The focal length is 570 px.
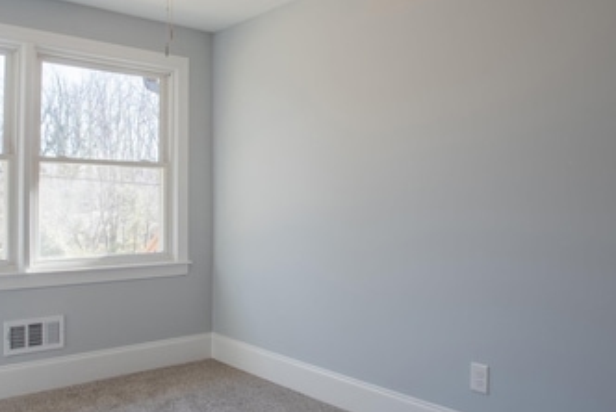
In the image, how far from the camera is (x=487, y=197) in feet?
9.09

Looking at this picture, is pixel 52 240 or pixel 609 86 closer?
pixel 609 86

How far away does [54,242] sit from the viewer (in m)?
3.57

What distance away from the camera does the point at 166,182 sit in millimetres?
4150

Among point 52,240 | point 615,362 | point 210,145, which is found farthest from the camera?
point 210,145

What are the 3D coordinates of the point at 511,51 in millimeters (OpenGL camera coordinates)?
(904, 702, -2685)

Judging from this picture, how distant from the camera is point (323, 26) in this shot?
350 centimetres

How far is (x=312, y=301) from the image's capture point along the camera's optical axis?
11.7ft

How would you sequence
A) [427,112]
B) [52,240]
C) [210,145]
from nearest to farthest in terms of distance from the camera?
[427,112]
[52,240]
[210,145]

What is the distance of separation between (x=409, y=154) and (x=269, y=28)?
1.47 m

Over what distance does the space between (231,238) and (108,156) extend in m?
1.06

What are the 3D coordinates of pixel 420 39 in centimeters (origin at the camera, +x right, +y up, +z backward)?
(57, 86, -301)

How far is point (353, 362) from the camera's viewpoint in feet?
10.9

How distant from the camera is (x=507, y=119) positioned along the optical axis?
8.86ft

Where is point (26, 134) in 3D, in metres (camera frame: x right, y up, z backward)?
(-1.77, 0.45, -3.39)

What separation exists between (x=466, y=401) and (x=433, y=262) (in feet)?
2.22

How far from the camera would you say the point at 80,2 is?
3.58 metres

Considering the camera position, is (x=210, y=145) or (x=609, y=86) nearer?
(x=609, y=86)

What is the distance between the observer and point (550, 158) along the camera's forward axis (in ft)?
8.44

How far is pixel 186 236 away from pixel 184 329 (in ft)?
2.27

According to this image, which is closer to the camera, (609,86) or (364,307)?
(609,86)

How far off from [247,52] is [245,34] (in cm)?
14

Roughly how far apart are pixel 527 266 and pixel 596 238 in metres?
0.31
